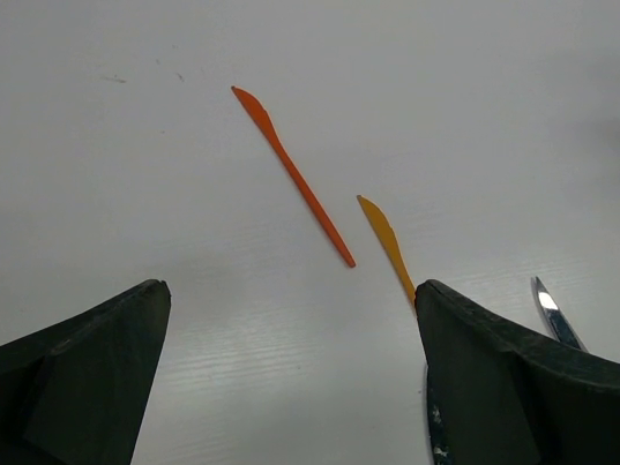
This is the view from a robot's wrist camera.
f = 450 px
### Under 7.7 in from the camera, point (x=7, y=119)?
no

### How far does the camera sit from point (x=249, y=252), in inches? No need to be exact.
Looks like 14 in.

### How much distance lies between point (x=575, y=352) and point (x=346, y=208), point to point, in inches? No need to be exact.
I get 11 in.

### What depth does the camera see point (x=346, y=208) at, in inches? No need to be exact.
Roughly 14 in from the viewpoint.

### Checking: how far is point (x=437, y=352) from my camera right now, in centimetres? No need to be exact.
I'd estimate 13 cm.

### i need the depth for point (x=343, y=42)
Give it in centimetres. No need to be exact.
42 cm or so.

